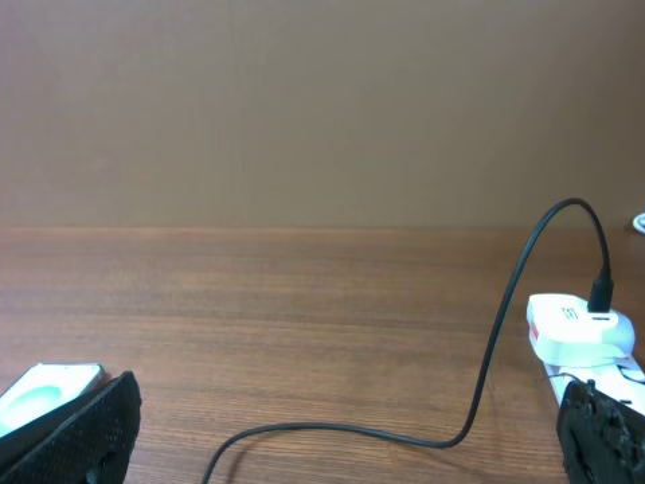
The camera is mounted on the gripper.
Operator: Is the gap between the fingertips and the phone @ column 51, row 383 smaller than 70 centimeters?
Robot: yep
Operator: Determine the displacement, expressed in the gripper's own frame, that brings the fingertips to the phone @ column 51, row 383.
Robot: 25.0 centimeters to the left; 18.6 centimeters down; 20.4 centimeters forward
